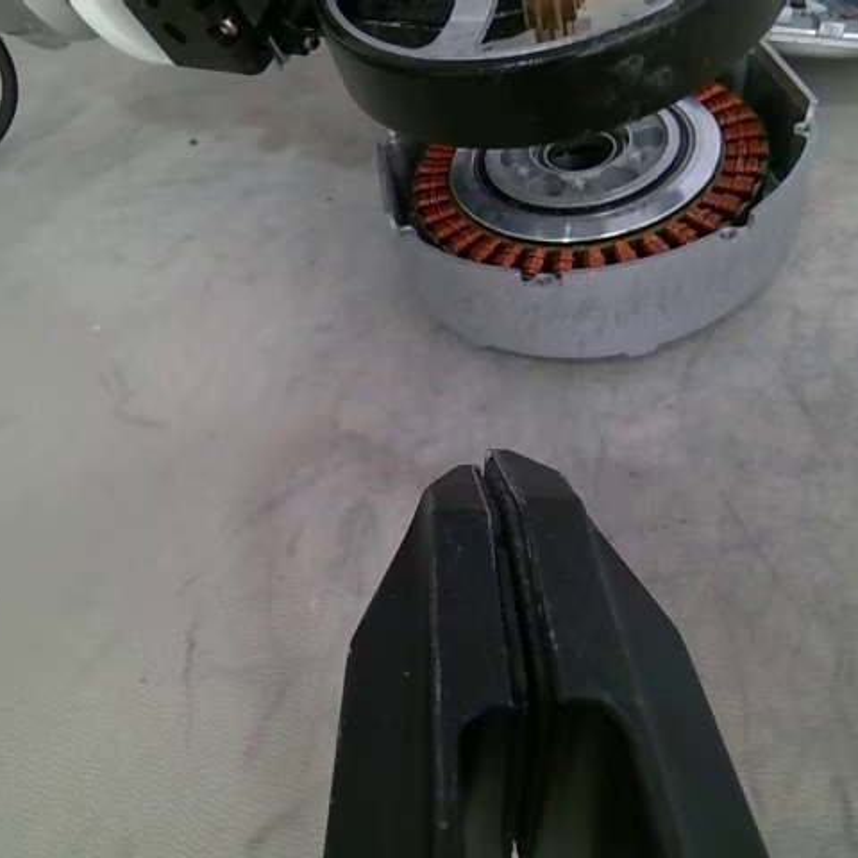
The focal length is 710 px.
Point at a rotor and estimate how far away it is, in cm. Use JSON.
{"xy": [555, 74], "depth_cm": 10.1}
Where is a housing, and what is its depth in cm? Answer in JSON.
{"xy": [608, 308], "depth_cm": 13.8}
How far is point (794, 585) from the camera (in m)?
0.12
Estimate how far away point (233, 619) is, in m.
0.14
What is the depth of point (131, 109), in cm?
27.7
